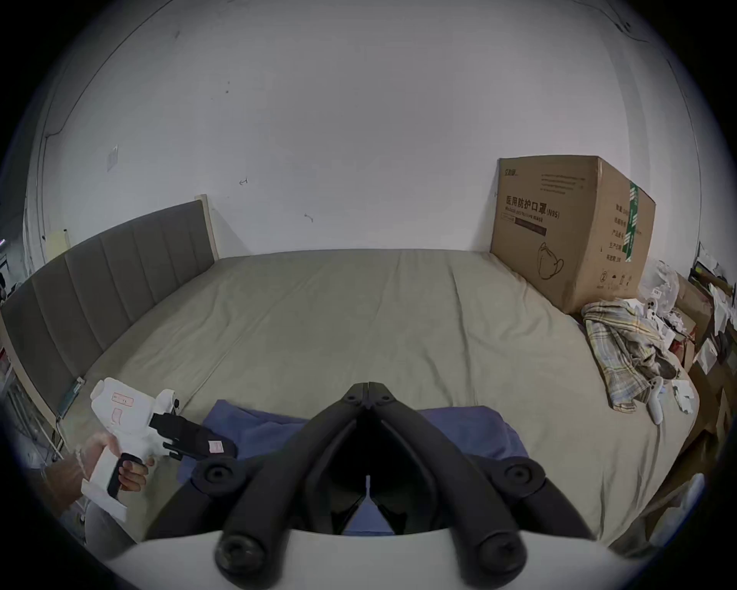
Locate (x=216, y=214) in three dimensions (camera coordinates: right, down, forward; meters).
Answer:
(-0.814, -0.433, 0.933)

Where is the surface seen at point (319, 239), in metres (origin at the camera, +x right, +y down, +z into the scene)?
(-0.238, -0.271, 1.017)

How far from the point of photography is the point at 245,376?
13.58 inches

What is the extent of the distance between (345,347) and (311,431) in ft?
1.19

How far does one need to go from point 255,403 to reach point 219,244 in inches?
42.05

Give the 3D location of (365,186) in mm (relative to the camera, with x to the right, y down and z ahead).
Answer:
(-12, -487, 899)

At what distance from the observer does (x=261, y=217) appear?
0.96 m

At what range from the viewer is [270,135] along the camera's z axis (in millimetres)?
768

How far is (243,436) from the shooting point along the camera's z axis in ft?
0.77

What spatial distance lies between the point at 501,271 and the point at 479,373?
0.59m

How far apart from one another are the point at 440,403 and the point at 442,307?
0.29 m

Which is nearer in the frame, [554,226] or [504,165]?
[554,226]

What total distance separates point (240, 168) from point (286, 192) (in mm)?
287

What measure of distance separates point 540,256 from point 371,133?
33.26 inches

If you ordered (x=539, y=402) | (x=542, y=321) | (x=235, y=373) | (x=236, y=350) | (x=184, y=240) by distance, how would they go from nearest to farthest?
1. (x=539, y=402)
2. (x=235, y=373)
3. (x=236, y=350)
4. (x=542, y=321)
5. (x=184, y=240)

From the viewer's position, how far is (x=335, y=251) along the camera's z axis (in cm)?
99.2

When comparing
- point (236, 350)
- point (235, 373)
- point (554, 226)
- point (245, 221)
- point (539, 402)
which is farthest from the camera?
point (245, 221)

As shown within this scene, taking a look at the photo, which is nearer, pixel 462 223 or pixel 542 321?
pixel 542 321

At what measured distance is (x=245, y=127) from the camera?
0.73 metres

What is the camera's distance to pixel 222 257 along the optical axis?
1048 mm

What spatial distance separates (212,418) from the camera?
9.82 inches

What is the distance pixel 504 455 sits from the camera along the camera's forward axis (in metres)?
0.20

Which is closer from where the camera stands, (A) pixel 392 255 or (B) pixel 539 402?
(B) pixel 539 402
